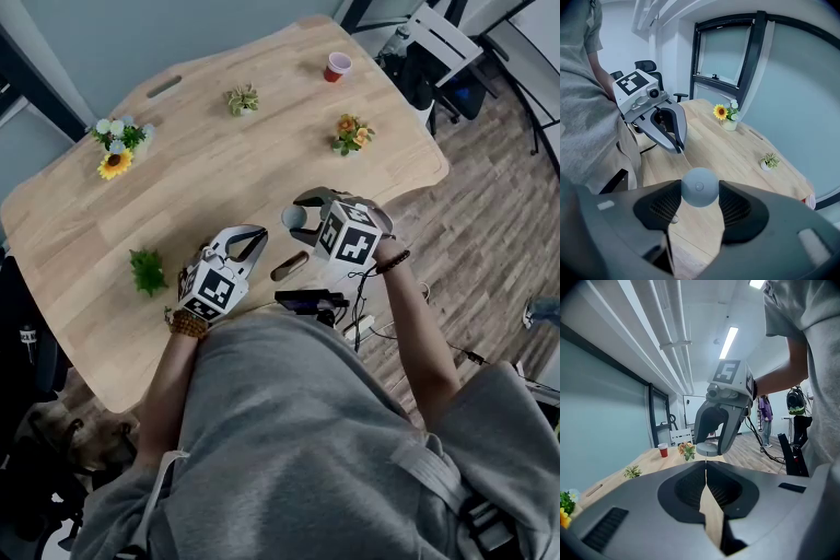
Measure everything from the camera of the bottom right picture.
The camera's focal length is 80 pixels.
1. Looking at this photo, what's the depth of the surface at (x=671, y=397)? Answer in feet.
Approximately 7.6 feet.
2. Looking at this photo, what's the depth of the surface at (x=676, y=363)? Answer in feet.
Approximately 4.0 feet.
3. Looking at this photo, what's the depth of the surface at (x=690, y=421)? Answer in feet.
Approximately 8.1 feet.
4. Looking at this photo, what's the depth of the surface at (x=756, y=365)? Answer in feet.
Approximately 8.2 feet.
